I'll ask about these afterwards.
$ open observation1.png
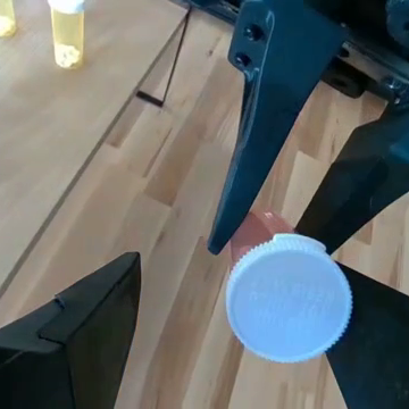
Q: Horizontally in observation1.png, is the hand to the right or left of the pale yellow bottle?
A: right
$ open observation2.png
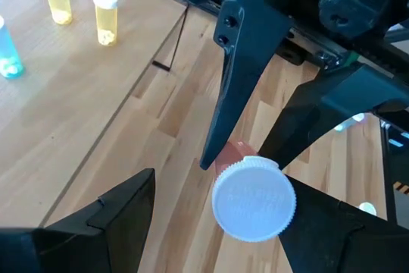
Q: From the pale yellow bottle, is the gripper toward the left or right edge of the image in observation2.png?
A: right
